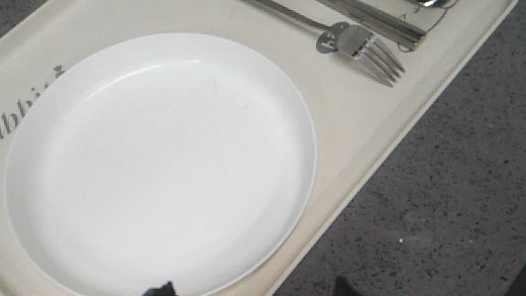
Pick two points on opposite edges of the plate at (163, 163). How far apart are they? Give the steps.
Actual size ≈ 18.4 cm
Edges: (5, 180), (316, 156)
Apparent size = sqrt((316 - 5)^2 + (180 - 156)^2) = 312 px
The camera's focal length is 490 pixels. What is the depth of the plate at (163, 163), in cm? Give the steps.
Depth = focal length * actual size / apparent size = 490 * 18.4 / 312 = 28.9 cm
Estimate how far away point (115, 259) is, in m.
0.285
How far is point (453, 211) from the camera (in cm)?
28.3
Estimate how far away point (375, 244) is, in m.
0.278
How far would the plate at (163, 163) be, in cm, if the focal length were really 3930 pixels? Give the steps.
Depth = focal length * actual size / apparent size = 3930 * 18.4 / 312 = 231.8 cm
